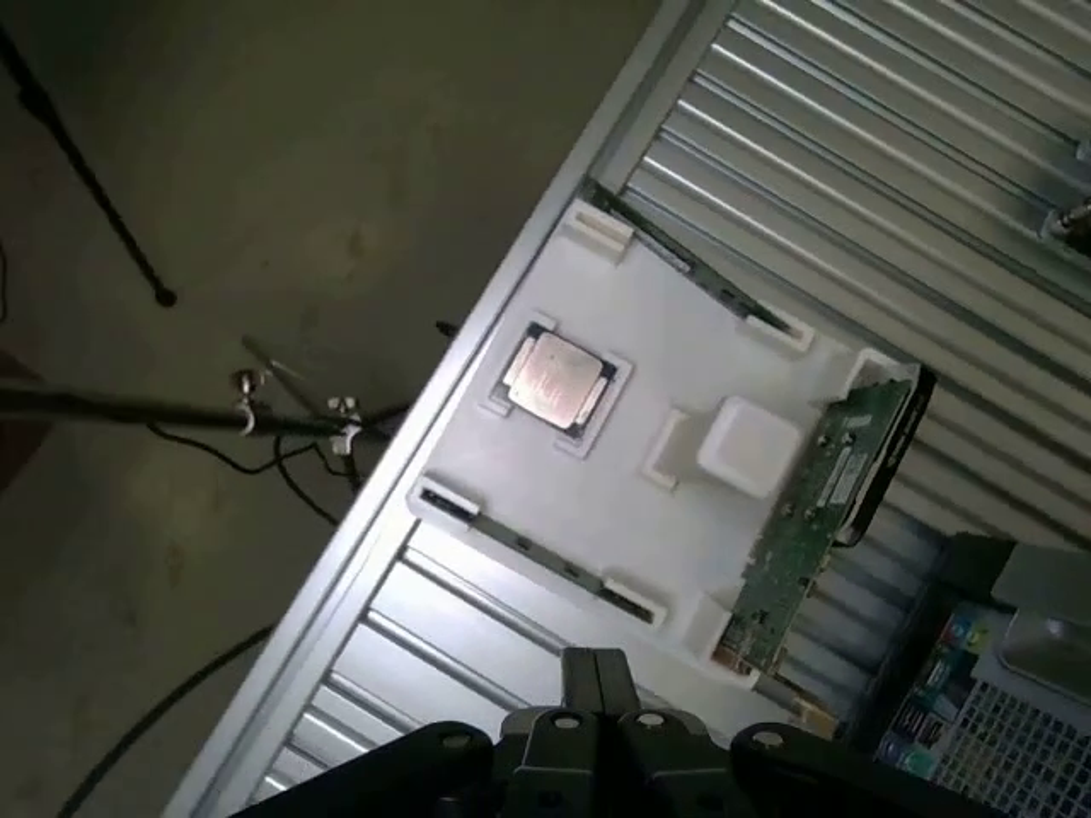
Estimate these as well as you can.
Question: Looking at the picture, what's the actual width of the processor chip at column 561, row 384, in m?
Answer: 0.051 metres

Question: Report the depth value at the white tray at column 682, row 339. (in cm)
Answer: Roughly 37.1 centimetres.

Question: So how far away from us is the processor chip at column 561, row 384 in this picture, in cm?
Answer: Depth: 35.6 centimetres.

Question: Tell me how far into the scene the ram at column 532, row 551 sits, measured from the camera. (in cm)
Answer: About 34.6 centimetres from the camera.

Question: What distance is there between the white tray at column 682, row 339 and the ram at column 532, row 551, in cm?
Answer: 14.1 centimetres or so.

